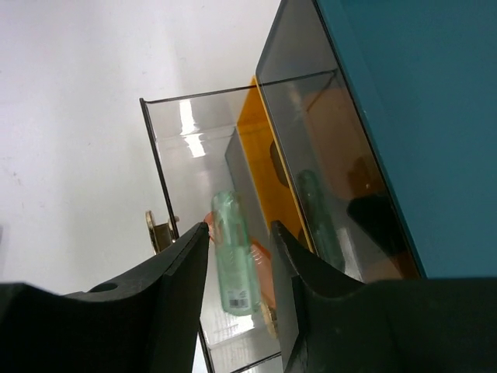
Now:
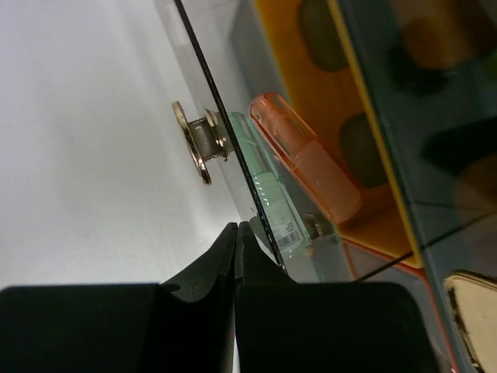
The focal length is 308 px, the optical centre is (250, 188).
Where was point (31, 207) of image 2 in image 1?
[43, 275]
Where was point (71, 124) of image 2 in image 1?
[92, 210]
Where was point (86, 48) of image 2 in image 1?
[116, 155]
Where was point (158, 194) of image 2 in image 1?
hidden
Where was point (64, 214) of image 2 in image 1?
[69, 283]
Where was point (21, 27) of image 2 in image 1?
[73, 138]
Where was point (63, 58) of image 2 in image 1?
[98, 161]
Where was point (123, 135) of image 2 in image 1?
[131, 222]
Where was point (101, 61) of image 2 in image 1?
[125, 165]
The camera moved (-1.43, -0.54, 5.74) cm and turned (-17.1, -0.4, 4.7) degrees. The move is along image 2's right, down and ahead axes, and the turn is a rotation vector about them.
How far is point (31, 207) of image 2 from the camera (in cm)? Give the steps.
In image 1: (43, 275)
Lens distortion: small
Corrected for the turn = (43, 275) rotated by (17.1, 0.4, -4.7) degrees = (59, 196)
Shift in x = 59 − 31 = 28 px
Pixels from centre = 59 − 250 = -191 px
Depth = (focal length × move right − pixels from centre × move ahead) ÷ shift = (308 × (-1.43) − (-191) × 5.74) ÷ 28 = (-440.44 − (-1096.34)) ÷ 28 = 655.9 ÷ 28 = 23.4 cm
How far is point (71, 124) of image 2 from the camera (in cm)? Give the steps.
In image 1: (92, 210)
Lens distortion: small
Corrected for the turn = (92, 210) rotated by (17.1, 0.4, -4.7) degrees = (91, 130)
Shift in x = 91 − 71 = 20 px
Pixels from centre = 91 − 250 = -159 px
Depth = (focal length × move right − pixels from centre × move ahead) ÷ shift = (308 × (-1.43) − (-159) × 5.74) ÷ 20 = (-440.44 − (-912.66)) ÷ 20 = 472.22 ÷ 20 = 23.6 cm
